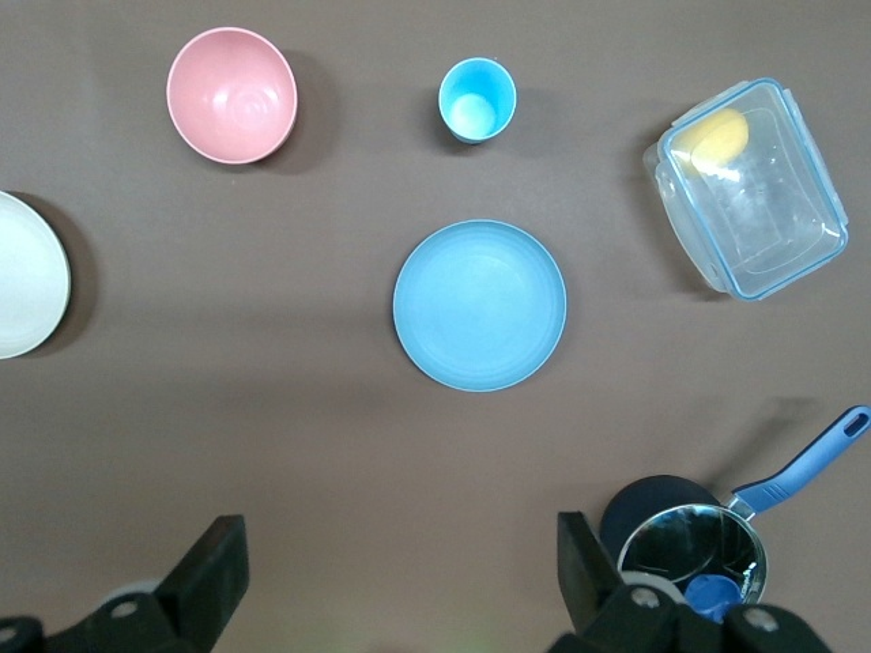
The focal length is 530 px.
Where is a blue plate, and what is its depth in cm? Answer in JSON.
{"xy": [479, 298], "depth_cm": 62.7}
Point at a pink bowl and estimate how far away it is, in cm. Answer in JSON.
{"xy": [232, 87], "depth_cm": 57.9}
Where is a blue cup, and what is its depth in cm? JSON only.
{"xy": [477, 94], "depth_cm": 58.3}
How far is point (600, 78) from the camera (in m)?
0.588
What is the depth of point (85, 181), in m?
0.609
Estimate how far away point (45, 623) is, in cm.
69.3
